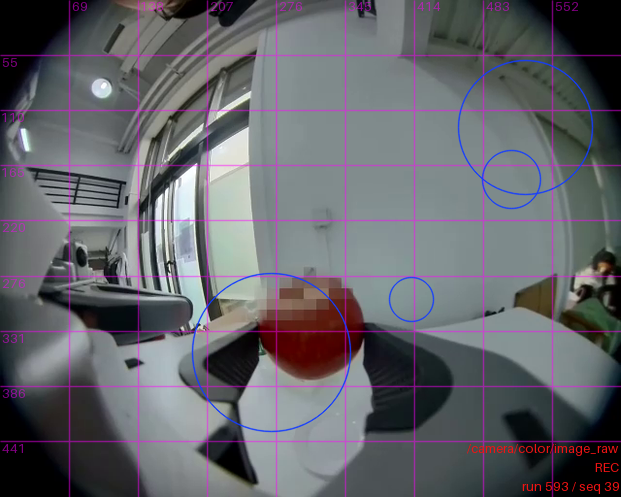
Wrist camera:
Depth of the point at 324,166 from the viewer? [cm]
~62.6 cm

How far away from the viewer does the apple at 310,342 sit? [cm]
~6.7 cm

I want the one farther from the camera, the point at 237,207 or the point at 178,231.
the point at 178,231

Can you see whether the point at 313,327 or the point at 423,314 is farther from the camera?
the point at 423,314

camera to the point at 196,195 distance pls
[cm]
~123.9 cm

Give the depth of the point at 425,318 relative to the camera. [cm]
~52.1 cm

